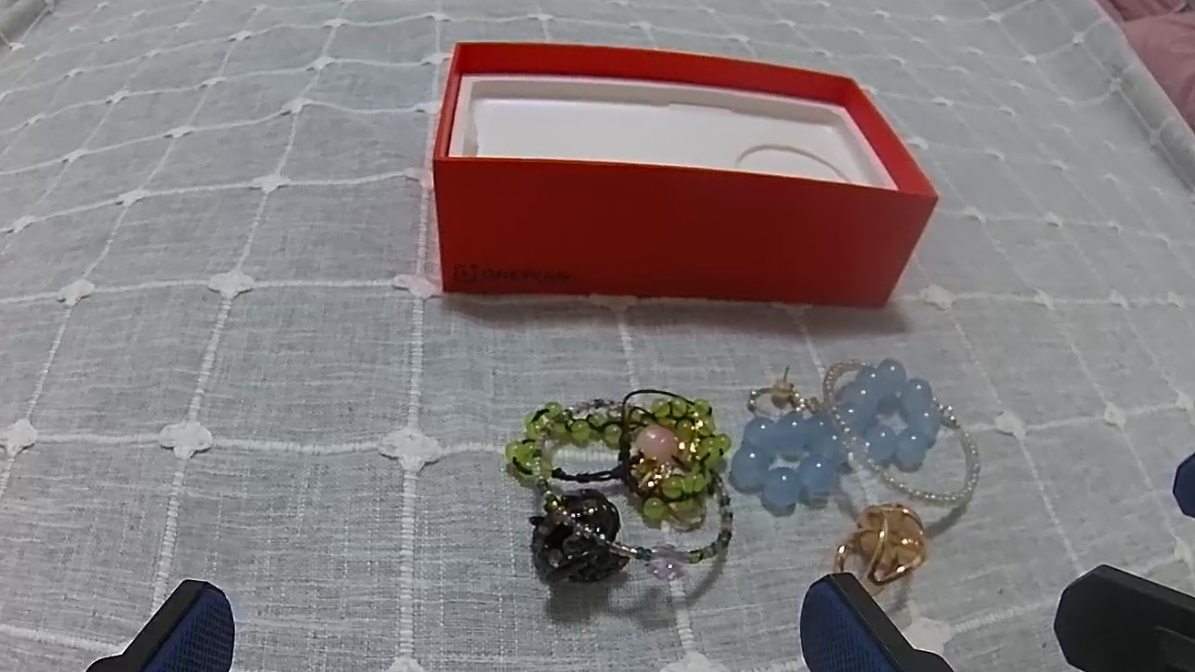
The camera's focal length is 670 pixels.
Someone mistakenly called the bigger of these two the smaller one. Which did they call smaller, the red box at (x=558, y=210) or the dark bead ornament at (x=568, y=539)? Return JSON.
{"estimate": "the red box"}
With a close-up lens at one fixed working distance, which of the dark bead ornament or the red box at (x=558, y=210) would take more scanning to image completely? Return JSON.
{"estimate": "the red box"}
